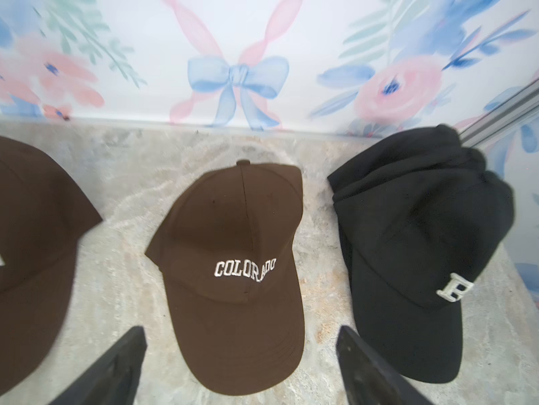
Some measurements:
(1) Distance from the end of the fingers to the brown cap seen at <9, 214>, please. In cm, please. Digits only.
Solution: 23.9
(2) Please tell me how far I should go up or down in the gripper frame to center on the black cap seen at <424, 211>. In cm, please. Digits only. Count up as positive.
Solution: -4.1
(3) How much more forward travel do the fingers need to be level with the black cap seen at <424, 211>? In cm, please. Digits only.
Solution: 17.6
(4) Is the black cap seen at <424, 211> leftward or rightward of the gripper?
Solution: right
